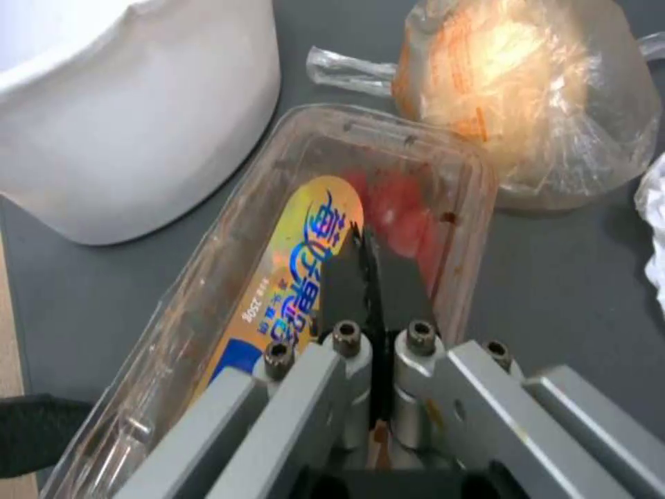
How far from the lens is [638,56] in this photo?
0.13 metres

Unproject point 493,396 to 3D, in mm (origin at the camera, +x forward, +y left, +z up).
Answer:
(68, -32, -22)

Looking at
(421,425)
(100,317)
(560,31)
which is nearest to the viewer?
(421,425)

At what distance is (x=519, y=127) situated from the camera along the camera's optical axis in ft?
0.42

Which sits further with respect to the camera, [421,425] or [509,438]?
[421,425]

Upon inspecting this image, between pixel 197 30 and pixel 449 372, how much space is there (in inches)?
5.90

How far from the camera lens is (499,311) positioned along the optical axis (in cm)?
13.0

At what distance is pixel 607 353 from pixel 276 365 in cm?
11.3

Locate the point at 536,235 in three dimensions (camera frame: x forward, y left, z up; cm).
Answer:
(14.0, -8.4, 0.4)

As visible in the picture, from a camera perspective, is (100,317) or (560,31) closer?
(560,31)

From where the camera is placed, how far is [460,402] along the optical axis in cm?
7.8

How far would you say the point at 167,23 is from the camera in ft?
0.46

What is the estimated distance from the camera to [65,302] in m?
0.19

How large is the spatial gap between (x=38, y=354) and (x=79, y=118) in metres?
0.11

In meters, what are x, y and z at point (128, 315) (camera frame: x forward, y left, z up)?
(0.173, 0.106, -0.026)

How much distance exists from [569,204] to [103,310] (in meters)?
0.23

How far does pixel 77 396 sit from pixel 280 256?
11.5 centimetres

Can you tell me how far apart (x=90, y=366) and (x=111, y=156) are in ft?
0.26

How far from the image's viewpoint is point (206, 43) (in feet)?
0.52

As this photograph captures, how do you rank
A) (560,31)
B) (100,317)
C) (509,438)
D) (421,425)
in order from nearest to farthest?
1. (509,438)
2. (421,425)
3. (560,31)
4. (100,317)

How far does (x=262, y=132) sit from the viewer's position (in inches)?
8.57

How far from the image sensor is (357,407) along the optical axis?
8.7 centimetres

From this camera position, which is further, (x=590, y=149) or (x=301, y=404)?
(x=590, y=149)
